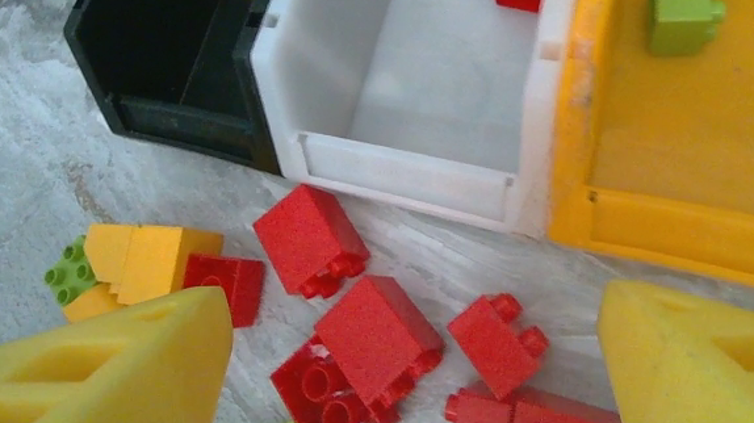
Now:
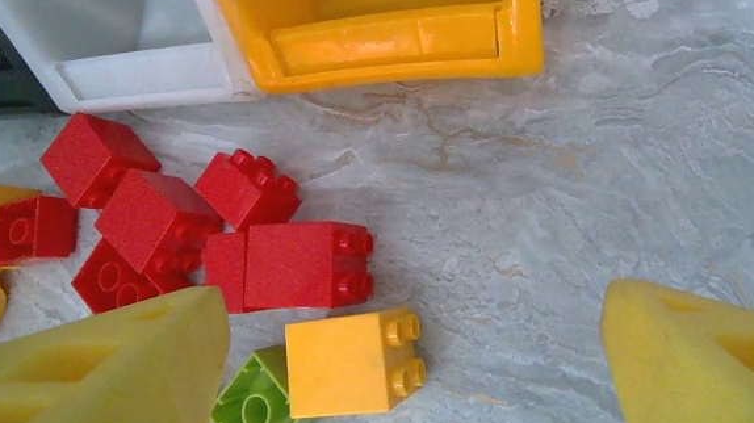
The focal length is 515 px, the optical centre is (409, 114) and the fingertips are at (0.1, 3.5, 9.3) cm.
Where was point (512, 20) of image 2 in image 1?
out of view
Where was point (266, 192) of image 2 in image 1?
[539, 364]
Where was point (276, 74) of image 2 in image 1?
[581, 235]
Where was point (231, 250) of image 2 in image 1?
[490, 418]
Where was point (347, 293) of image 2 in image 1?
out of view
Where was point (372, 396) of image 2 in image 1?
out of view
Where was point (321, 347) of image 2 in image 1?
out of view
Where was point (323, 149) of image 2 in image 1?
[580, 303]
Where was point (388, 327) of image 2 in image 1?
out of view
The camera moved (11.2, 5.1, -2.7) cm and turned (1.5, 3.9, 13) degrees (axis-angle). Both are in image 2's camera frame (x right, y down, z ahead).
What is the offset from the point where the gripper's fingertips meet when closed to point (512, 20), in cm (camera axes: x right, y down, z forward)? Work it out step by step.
In image 1: out of view, so can't triangulate
Depth by eye ≈ 17.5 cm
Right of the camera = (x − centre x) × depth ÷ focal length = (512 − 409) × 17.5 ÷ 515 = 3.5 cm
Down from the camera = (y − centre y) × depth ÷ focal length = (20 − 114) × 17.5 ÷ 515 = -3.2 cm
From the fingertips = (right, down, depth) − fingertips = (3.5, -3.2, 17.5) − (0.1, 3.5, 9.3) = (3.4, -6.7, 8.2) cm
Would closing now pinch that exact spot? no
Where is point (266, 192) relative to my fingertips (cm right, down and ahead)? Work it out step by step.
In image 1: (539, 364)
Lens distortion: small
Corrected for the turn = (539, 364) rotated by (-1.5, -3.9, -13) degrees = (558, 344)
Disparity in x = 558 − 266 = 292 px
Pixels from centre = 558 − 409 = 149 px
Depth = (focal length × move right − pixels from centre × move ahead) ÷ disparity = (515 × 11.2 − 149 × (-2.7)) ÷ 292 = (5768 − (-402.3)) ÷ 292 = 6170.3 ÷ 292 = 21.1 cm
Right of the camera = (x − centre x) × depth ÷ focal length = (266 − 409) × 21.1 ÷ 515 = -5.9 cm
Down from the camera = (y − centre y) × depth ÷ focal length = (192 − 114) × 21.1 ÷ 515 = 3.2 cm
From the fingertips = (right, down, depth) − fingertips = (-5.9, 3.2, 21.1) − (0.1, 3.5, 9.3) = (-6.0, -0.3, 11.8) cm
Would closing now pinch that exact spot? no
